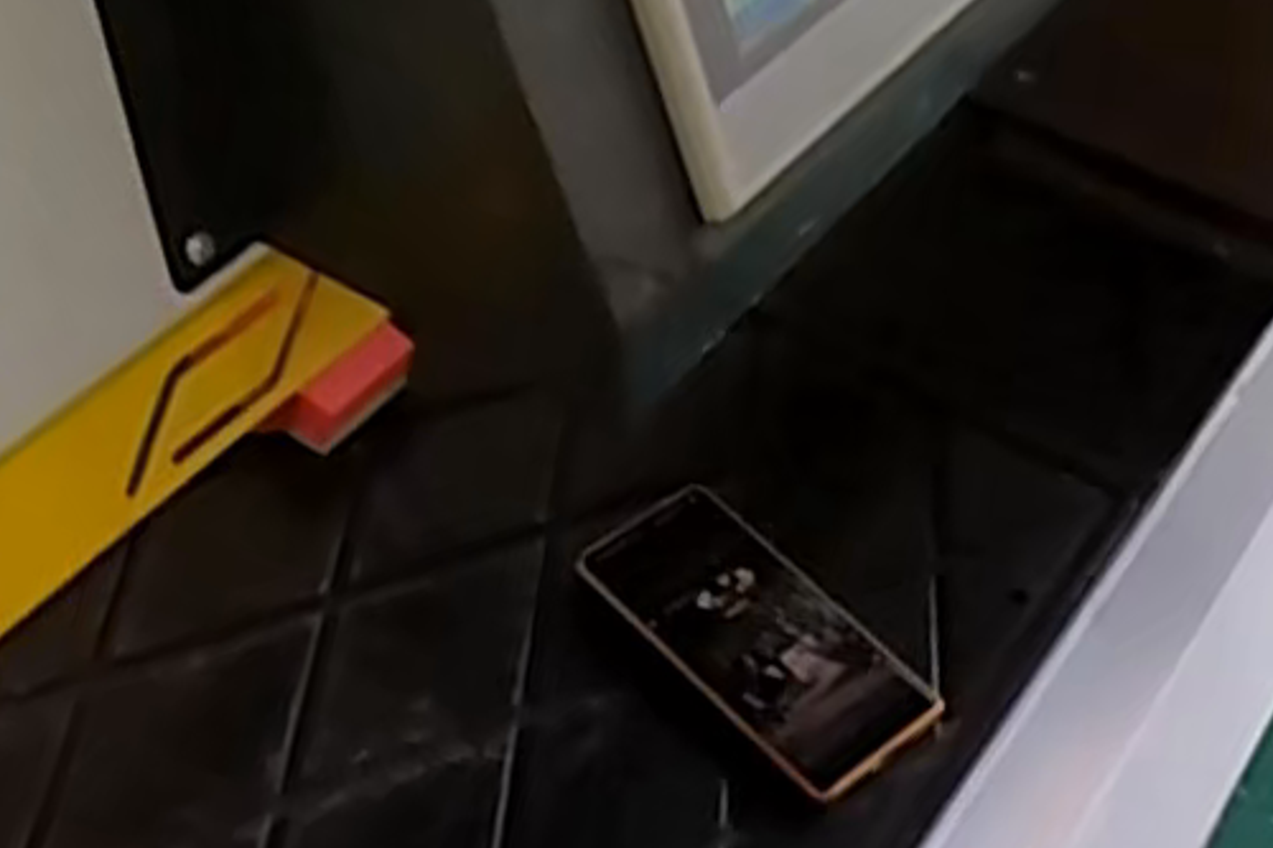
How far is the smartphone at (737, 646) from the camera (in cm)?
71.1
